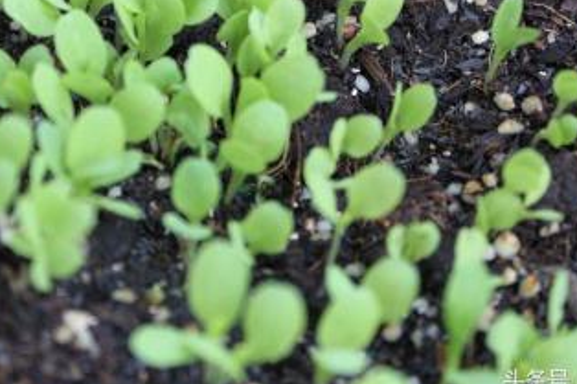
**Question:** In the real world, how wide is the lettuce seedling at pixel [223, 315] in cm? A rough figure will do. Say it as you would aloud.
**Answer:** three centimetres

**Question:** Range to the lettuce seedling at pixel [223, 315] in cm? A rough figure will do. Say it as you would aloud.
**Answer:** thirty-seven centimetres

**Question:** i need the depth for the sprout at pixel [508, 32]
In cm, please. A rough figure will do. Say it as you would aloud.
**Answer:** forty-four centimetres

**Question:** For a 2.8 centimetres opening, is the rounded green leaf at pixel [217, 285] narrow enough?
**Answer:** yep

